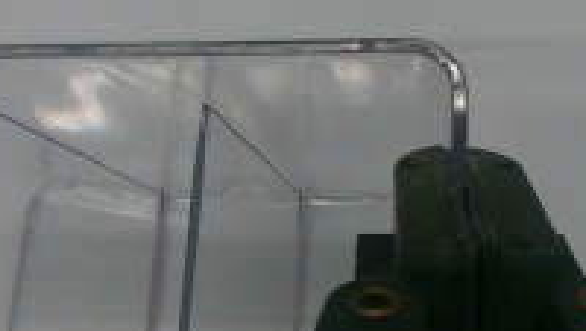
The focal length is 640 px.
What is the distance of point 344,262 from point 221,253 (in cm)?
3.8

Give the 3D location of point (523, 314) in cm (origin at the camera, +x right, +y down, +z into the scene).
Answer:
(2.7, 1.8, 7.3)

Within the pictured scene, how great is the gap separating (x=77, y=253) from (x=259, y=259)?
0.059m

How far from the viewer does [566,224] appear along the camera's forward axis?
0.554 feet

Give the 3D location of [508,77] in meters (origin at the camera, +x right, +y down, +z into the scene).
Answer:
(0.064, -0.026, 0.182)

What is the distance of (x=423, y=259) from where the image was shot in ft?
0.250

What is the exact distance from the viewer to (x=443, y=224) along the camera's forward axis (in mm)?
83

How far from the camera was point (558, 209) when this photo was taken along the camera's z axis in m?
0.170

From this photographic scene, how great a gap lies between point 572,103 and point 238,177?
0.101 m

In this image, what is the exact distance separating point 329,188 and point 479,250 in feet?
0.360

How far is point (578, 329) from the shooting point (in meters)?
0.063

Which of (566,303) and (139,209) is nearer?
(566,303)

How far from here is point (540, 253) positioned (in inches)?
2.84

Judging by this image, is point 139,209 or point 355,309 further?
point 139,209

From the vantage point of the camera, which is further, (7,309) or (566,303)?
(7,309)

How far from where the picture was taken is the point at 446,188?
9.4 centimetres

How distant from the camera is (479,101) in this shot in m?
0.182
